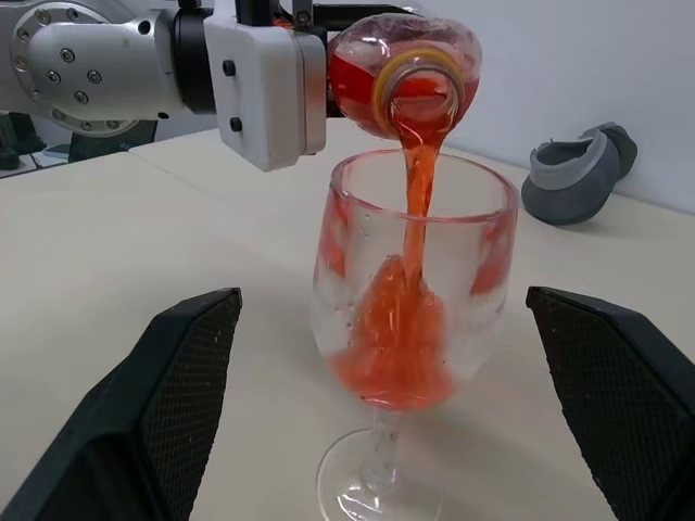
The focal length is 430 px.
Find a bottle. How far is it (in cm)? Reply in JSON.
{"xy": [402, 70], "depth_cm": 13.7}
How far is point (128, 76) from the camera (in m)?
0.198
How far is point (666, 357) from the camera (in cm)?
6.6
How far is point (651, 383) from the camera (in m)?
0.063
